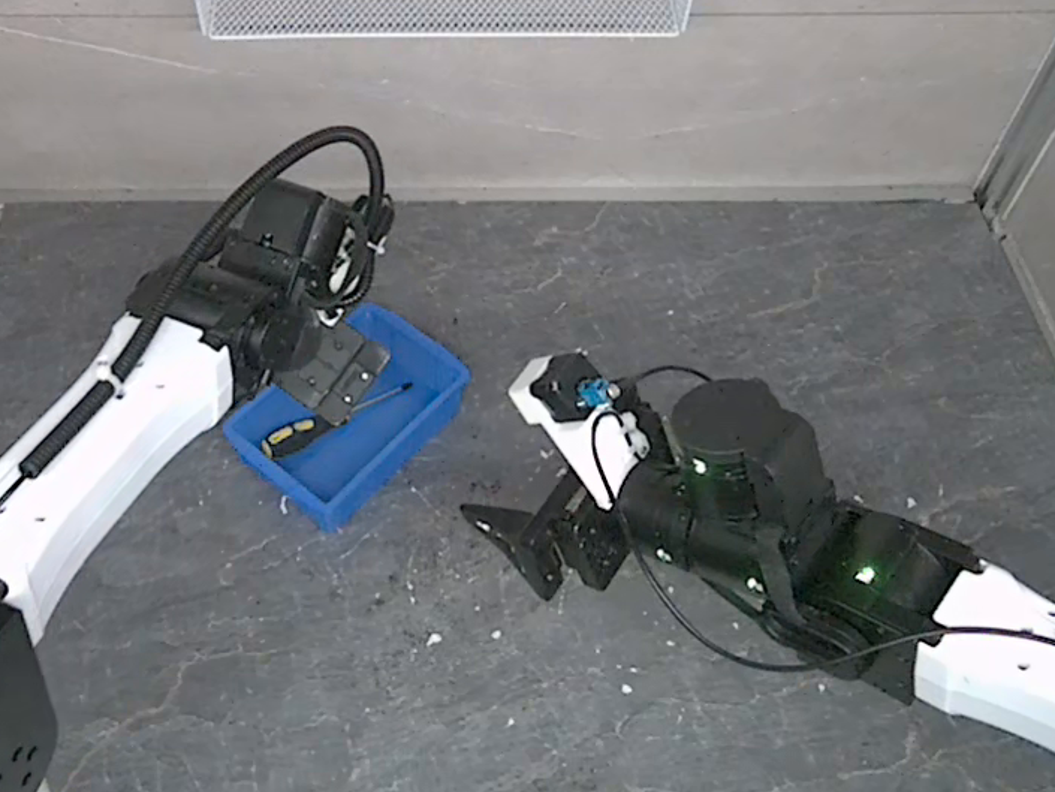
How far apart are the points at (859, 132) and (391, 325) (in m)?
0.58
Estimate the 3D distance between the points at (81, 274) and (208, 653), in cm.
45.4
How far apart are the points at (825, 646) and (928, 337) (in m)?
0.67
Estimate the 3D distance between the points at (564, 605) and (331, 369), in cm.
31.5
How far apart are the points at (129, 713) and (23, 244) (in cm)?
54.2
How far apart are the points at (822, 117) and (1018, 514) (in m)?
0.46
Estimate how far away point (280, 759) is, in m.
0.85
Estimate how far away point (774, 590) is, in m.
0.57
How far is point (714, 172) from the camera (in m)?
1.25
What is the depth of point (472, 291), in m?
1.15
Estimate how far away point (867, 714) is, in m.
0.87
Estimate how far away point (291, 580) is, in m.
0.94
